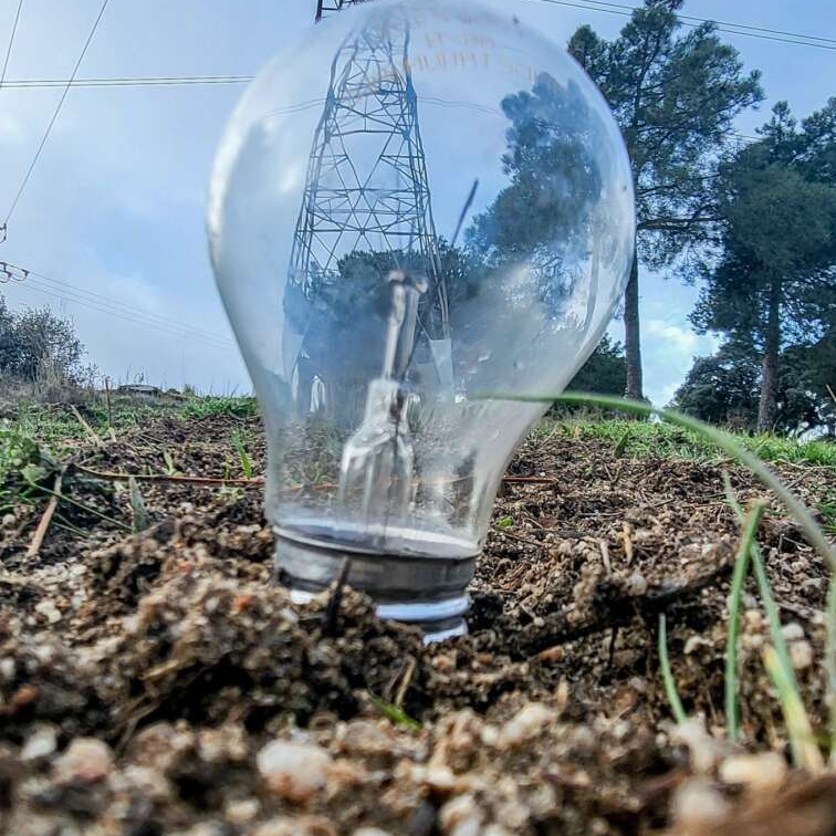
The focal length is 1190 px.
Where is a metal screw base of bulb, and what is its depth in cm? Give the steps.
Location: (380, 582)
Opposite edges: (274, 552), (468, 603)
Size in pixels = sqrt((468 - 274)^2 + (603 - 552)^2) = 201 px
True size ≈ 2.9 cm
Depth = focal length * true size / size in pixels = 1190 * 2.9 / 201 = 17.2 cm
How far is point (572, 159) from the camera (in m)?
0.196
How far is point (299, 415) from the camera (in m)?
0.195
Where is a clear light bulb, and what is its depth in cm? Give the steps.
Location: (410, 279)
Opposite edges: (378, 608), (447, 3)
Size in pixels = sqrt((447 - 378)^2 + (608 - 3)^2) = 609 px
True size ≈ 10.0 cm
Depth = focal length * true size / size in pixels = 1190 * 10.0 / 609 = 19.5 cm
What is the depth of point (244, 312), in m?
0.189
